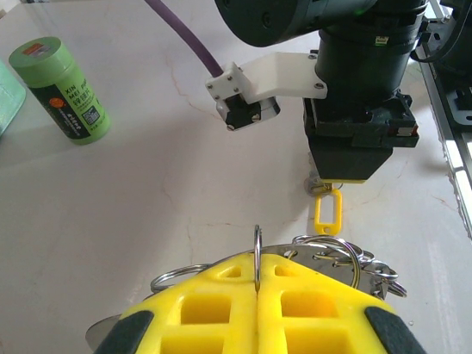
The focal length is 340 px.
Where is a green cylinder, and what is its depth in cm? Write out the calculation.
Position in the image: (43, 61)
Endpoints: (43, 105), (83, 74)
Size in the image = sqrt((83 - 43)**2 + (105 - 74)**2) = 51 px
Physical size ~ 4.9 cm
Depth = focal length * physical size / size in the image = 340 * 4.9 / 51 = 32.7 cm
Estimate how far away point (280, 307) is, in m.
0.066
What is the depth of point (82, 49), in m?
0.518
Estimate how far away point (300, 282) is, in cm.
7.4
